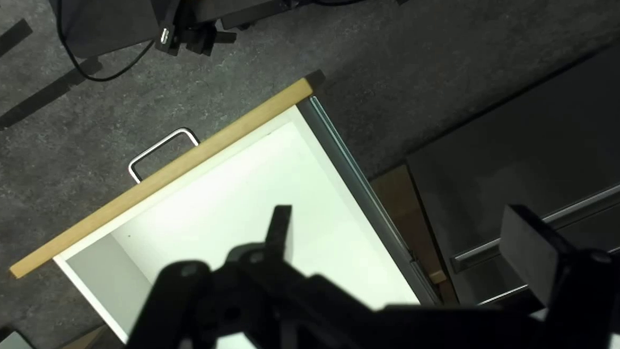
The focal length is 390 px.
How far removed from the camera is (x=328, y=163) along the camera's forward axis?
0.43 metres

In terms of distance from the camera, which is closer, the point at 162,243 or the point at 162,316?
the point at 162,316

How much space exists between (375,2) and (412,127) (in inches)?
15.18

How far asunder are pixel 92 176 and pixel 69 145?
131 millimetres

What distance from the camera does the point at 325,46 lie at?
3.860 feet

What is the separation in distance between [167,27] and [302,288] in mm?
427

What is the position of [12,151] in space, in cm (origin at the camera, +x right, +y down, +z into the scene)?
(-107.7, -8.3, 143.5)

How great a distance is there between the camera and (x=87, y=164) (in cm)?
141.1

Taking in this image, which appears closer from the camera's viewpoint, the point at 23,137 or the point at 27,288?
the point at 23,137

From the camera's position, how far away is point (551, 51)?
1100 mm

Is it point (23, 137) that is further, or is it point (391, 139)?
point (23, 137)

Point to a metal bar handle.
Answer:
[156,145]

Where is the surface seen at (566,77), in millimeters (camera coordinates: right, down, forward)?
(668, -252, 998)

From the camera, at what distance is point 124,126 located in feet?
4.41

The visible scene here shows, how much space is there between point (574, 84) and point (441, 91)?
34.9 cm

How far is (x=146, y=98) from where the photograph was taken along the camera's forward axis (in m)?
1.30

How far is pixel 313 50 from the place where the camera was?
46.64 inches

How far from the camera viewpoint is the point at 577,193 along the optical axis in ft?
1.81
